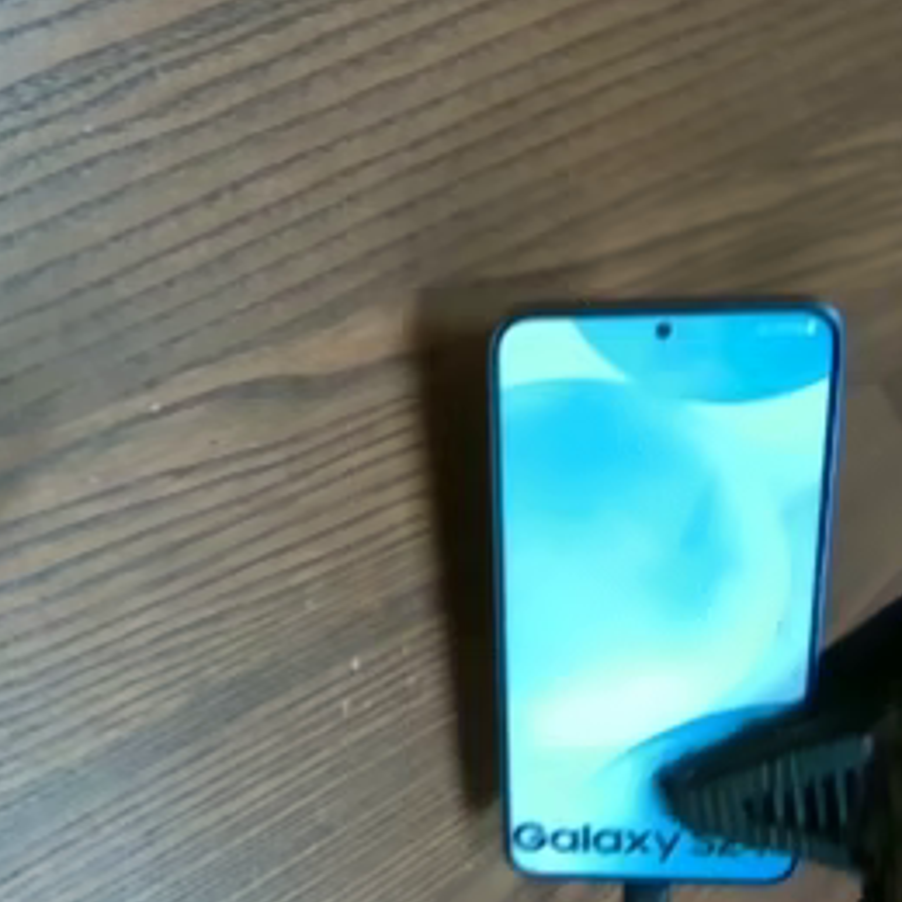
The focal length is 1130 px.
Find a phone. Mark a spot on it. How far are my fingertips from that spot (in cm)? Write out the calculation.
Where the fingertips would meet: at (338, 758), depth ≈ 9.5 cm
Phone: at (667, 404), depth ≈ 25.0 cm
Ahead = object depth - fingertip depth = 25.0 - 9.5 = 15.5 cm
Right of the fingertips ≈ 7.1 cm
Down from the fingertips ≈ -2.4 cm
Straight-line distance = √(ahead² + right² + down²) = √(15.5² + 7.1² + (-2.4)²) = 17.2 cm
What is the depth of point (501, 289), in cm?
28.9
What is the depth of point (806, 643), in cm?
26.7
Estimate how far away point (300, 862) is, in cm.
27.7
